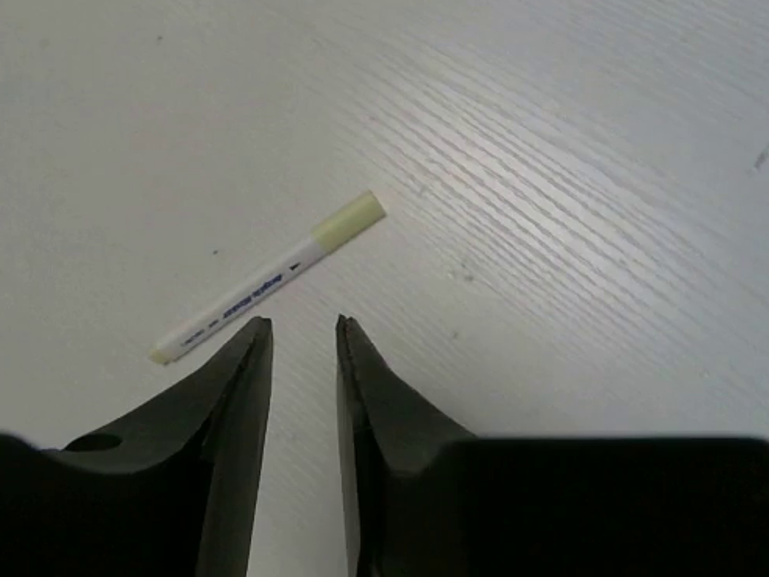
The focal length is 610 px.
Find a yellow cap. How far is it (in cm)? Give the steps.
Location: (365, 209)
Opposite edges: (317, 243), (378, 201)
Size in pixels = sqrt((378 - 317)^2 + (243 - 201)^2) = 74 px
Real size: about 3.1 cm
Distance = focal length * real size / size in pixels = 610 * 3.1 / 74 = 25.6 cm
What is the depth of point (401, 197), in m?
0.25
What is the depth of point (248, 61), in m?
0.28
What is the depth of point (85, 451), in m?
0.07
